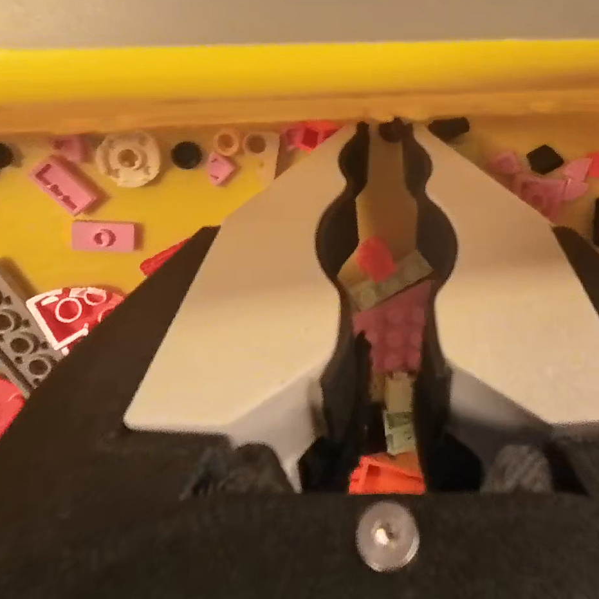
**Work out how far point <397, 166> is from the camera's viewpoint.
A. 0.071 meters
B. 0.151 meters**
B

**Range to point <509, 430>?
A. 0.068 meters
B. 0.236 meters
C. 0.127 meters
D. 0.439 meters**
A

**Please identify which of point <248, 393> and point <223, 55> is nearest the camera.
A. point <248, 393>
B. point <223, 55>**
B

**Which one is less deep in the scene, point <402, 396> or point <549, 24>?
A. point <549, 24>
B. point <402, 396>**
A

